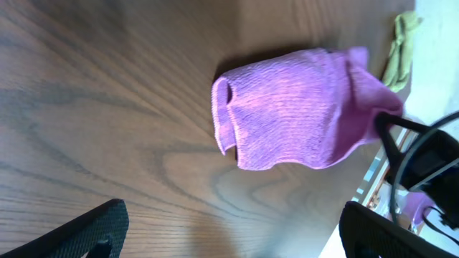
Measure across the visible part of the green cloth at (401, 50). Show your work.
True size: about 5.7 cm
Endpoints: (391, 49), (413, 53)
Apparent size = sqrt((413 - 391)^2 + (53 - 49)^2) = 22 px
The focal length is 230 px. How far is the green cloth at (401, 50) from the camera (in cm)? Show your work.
Depth = focal length * true size / apparent size = 230 * 5.7 / 22 = 59.6 cm
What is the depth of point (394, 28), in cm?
53.3
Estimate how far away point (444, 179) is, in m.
0.23
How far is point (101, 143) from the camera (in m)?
0.19
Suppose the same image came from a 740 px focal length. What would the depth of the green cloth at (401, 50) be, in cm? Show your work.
Depth = focal length * true size / apparent size = 740 * 5.7 / 22 = 191.7 cm
